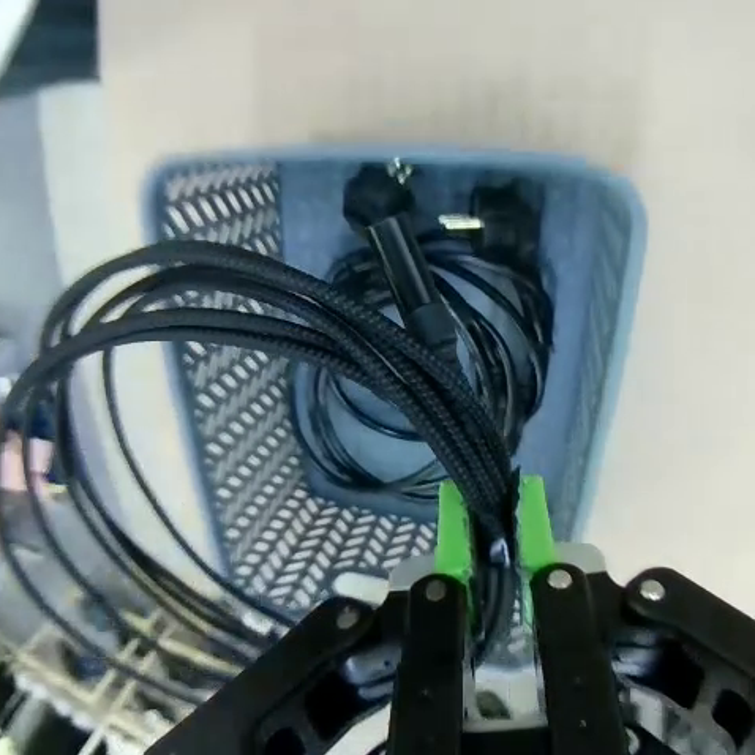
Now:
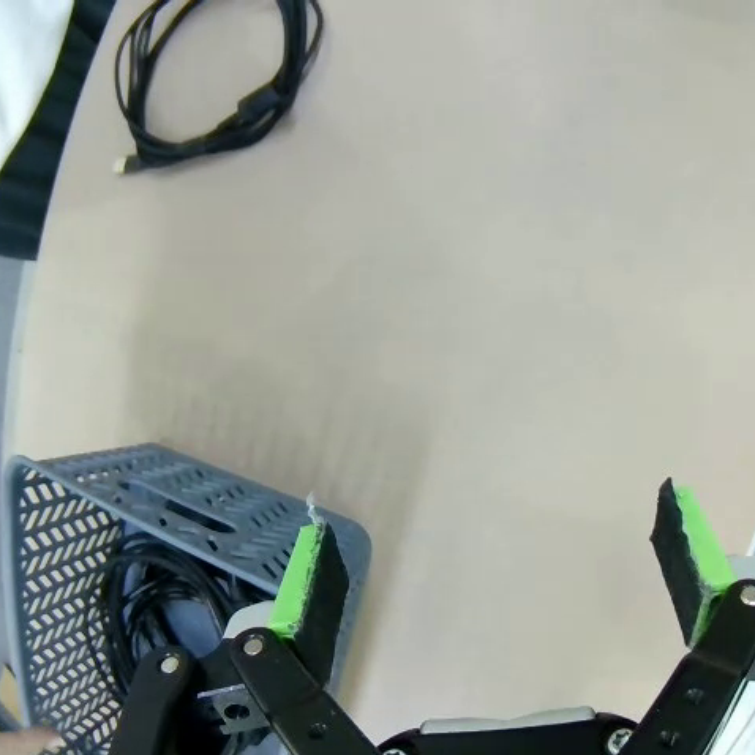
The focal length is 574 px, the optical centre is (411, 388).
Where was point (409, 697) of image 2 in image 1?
[664, 364]
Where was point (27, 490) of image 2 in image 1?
[170, 211]
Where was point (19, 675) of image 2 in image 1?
[191, 480]
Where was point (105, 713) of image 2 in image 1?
[292, 506]
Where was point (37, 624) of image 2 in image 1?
[207, 399]
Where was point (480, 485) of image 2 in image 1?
[710, 88]
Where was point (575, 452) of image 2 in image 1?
out of view
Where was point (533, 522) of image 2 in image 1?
out of view
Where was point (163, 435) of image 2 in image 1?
[313, 128]
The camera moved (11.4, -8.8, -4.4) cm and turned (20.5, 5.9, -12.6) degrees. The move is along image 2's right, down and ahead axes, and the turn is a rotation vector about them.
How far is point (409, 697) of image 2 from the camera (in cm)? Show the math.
Same point in image 1: (664, 364)
Lens distortion: too large to triangulate
Depth by eye ≈ 37.9 cm
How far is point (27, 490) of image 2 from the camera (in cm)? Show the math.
Same point in image 1: (170, 211)
Lens distortion: too large to triangulate
Depth by eye ≈ 31.1 cm
